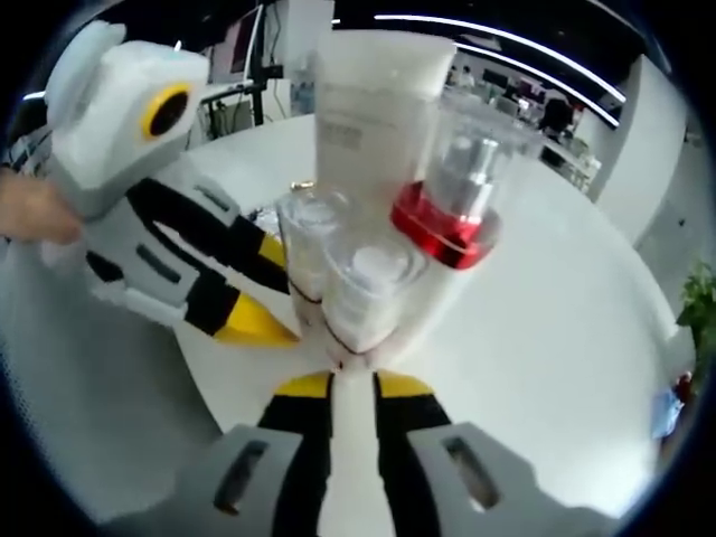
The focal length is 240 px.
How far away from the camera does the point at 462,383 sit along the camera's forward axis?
15.6 centimetres

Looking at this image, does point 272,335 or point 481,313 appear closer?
point 272,335

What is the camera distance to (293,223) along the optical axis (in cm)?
7.7

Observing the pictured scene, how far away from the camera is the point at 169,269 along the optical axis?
3.20 inches

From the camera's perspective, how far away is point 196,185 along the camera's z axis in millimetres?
110

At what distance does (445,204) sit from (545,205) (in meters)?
0.526

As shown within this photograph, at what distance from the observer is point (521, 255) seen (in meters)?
0.262

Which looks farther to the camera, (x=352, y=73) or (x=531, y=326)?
(x=531, y=326)

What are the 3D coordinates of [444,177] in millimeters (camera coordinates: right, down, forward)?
(28, -28, 66)

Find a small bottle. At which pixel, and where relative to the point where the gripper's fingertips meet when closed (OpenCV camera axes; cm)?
(364, 284), offset (-0.9, -5.0, -5.9)

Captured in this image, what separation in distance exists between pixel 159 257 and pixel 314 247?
0.244 ft

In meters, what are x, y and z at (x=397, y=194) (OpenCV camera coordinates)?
(0.016, -0.028, 0.087)

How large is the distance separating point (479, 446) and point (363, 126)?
0.374 ft

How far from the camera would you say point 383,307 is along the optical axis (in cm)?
7.3

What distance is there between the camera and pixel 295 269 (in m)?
0.093

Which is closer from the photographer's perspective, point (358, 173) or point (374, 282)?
point (374, 282)

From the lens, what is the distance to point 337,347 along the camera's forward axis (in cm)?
10.0

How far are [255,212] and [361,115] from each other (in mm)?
231
